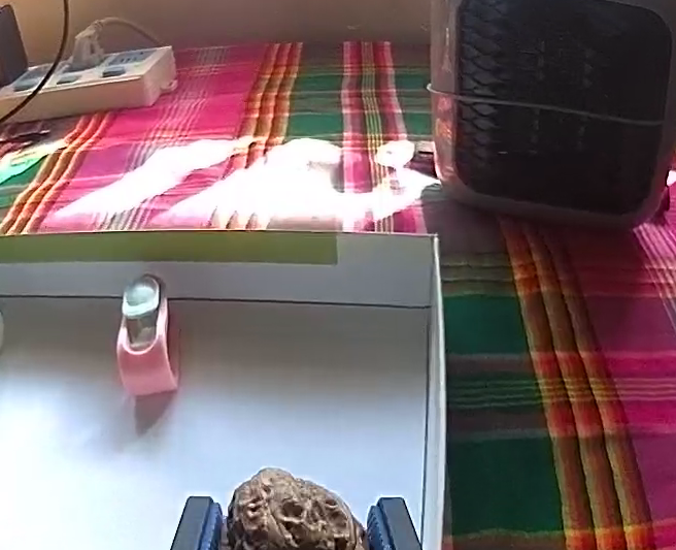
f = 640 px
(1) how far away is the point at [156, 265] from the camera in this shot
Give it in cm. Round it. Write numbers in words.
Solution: twenty-five centimetres
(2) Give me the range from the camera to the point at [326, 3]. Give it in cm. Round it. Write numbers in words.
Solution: fifty-six centimetres
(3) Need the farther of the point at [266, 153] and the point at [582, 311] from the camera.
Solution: the point at [266, 153]
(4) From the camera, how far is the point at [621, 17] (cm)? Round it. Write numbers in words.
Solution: twenty-three centimetres
